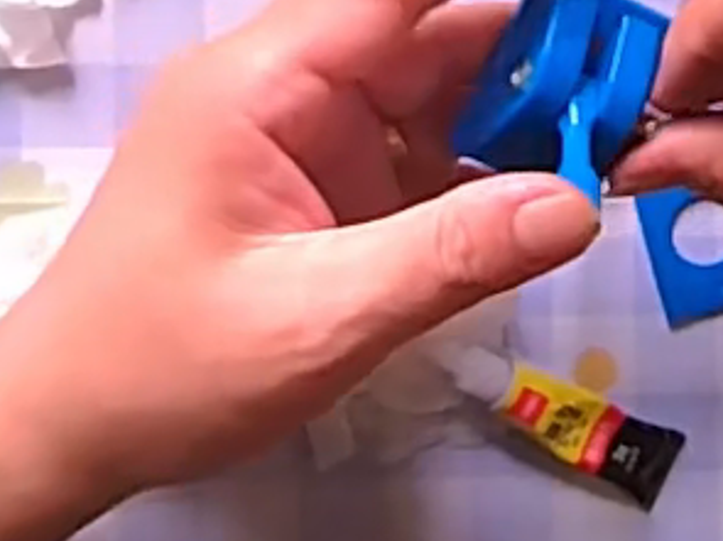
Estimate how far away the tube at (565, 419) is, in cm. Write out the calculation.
Edges: (446, 371), (670, 475)
Real size: about 6.1 cm
Apparent size = sqrt((670 - 446)^2 + (475 - 371)^2) = 247 px
Focal length: about 1380 px
Depth = focal length * real size / apparent size = 1380 * 6.1 / 247 = 34.1 cm
